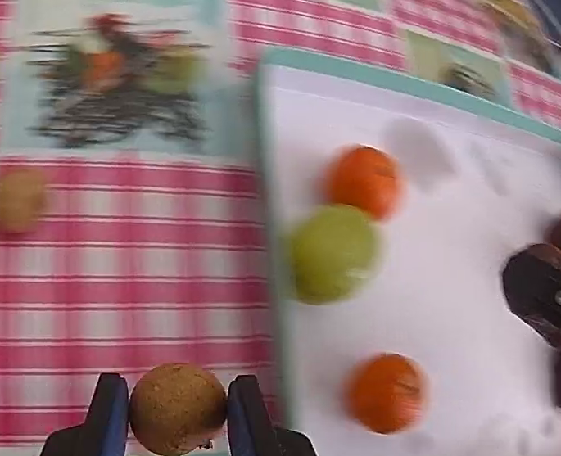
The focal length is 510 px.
(1) In this picture, how far from the camera is pixel (522, 171)?
Solution: ~34.6 centimetres
(2) For the small round brown fruit at (176, 421) and pixel (418, 6), which is farther from the camera?
Solution: pixel (418, 6)
(3) Which is farther away in this picture, the white tray at (432, 93) or pixel (167, 225)?
Solution: the white tray at (432, 93)
(4) From the camera, how far is pixel (259, 206)?
Solution: ~23.8 centimetres
